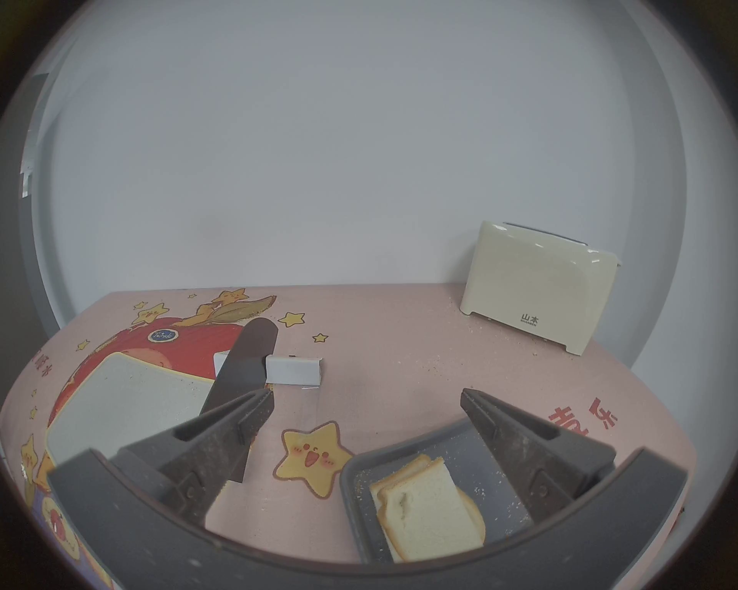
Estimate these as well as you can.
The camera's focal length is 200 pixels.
Depth estimate for the spot at pixel (494, 130), please. I need it in centimeters. Tell me briefly.
=> Around 31.0 cm.
How far is the spot at pixel (302, 130) from where the picture was taken in centimeters? Tell me briefly.
=> Roughly 28.3 cm.
Compute the norm of the vector from the spot at pixel (431, 245) to the spot at pixel (302, 130). I need it in centimeters. Tell me briefly.
=> Best guess: 33.7 cm.
I'd like the distance from the camera to the spot at pixel (477, 135). I need it in centimeters. Tell me briefly.
=> 31.4 cm, roughly.
The spot at pixel (410, 178) and the spot at pixel (431, 245): which of them is farther from the lens? Tell me briefly.
=> That's the spot at pixel (431, 245).
